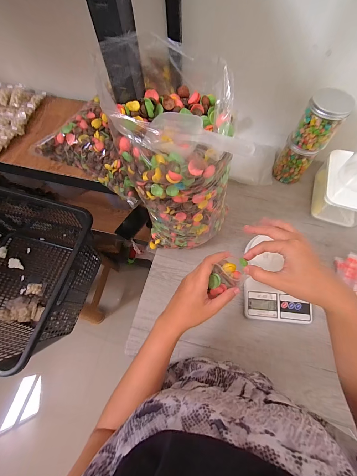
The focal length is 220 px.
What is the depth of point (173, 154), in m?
0.338
